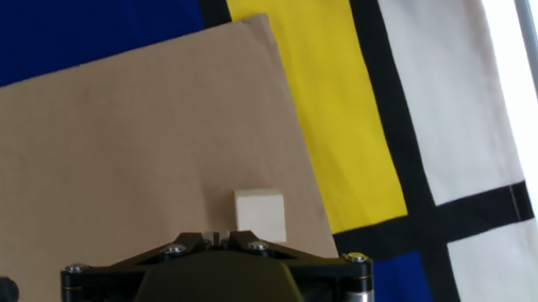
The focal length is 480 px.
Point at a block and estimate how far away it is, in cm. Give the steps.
Position in the image: (259, 214)
Endpoints: (236, 218), (284, 215)
Size in pixels = √((284 − 236)² + (218 − 215)²) = 48 px
Actual size ≈ 3.1 cm
Distance from the camera = focal length × actual size / size in pixels = 480 × 3.1 / 48 = 31.0 cm
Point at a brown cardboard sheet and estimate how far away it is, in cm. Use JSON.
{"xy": [88, 175], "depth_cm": 33.6}
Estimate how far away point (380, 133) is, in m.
0.342
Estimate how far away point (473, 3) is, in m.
0.341
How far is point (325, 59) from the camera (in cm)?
34.2
